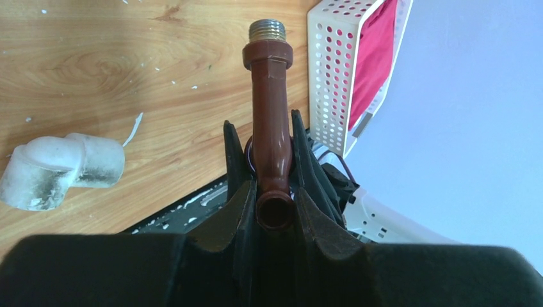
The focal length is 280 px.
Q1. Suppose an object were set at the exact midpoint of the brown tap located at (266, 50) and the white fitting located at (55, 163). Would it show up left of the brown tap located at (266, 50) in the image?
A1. yes

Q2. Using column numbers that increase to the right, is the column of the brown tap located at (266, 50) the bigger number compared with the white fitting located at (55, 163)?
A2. yes

